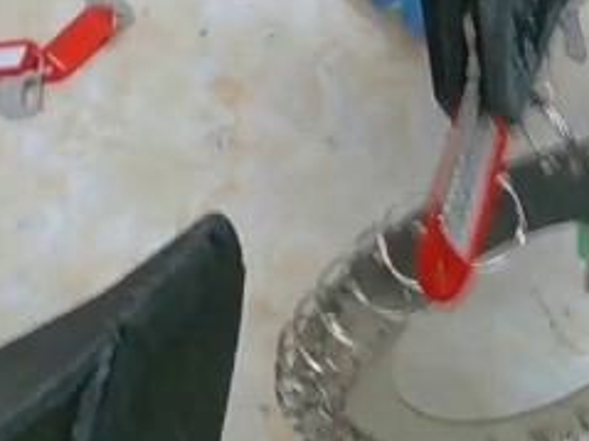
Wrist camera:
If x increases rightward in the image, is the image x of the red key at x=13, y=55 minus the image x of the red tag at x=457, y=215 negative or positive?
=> negative
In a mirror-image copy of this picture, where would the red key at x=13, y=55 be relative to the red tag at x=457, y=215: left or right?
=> right
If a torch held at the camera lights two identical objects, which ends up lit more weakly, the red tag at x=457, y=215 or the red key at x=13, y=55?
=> the red key
